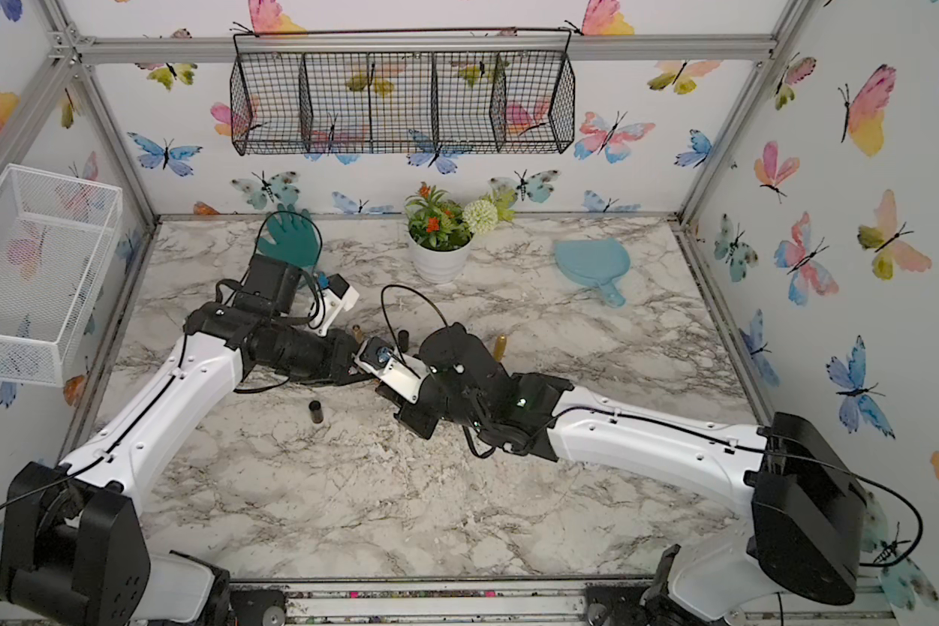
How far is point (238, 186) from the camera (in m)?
1.217
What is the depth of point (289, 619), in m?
0.762
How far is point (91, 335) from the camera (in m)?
1.069
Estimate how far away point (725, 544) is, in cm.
55.0
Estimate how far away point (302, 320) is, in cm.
71.4
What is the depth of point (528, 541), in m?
0.824
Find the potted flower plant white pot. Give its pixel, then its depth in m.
(441, 230), 1.005 m
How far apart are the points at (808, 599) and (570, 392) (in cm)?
24.3
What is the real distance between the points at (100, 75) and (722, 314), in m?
1.263
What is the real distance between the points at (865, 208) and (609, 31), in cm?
46.2
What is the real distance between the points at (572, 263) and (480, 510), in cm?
53.2
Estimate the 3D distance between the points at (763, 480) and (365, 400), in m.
0.626
